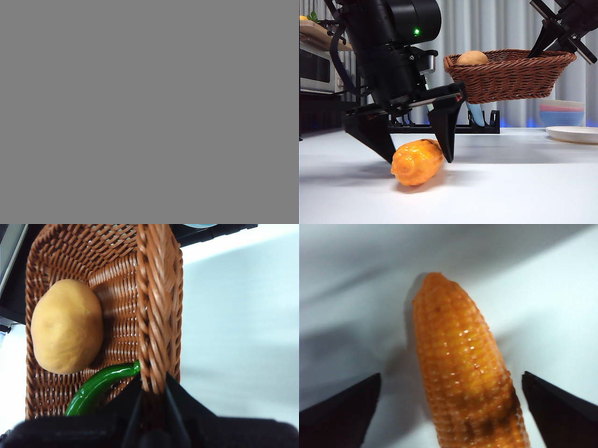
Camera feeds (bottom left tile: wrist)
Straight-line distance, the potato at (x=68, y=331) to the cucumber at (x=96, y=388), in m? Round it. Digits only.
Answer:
0.05
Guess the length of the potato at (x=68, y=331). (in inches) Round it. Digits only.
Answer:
4
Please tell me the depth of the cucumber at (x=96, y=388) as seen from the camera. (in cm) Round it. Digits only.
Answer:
17
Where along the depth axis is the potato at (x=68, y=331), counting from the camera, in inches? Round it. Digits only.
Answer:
7
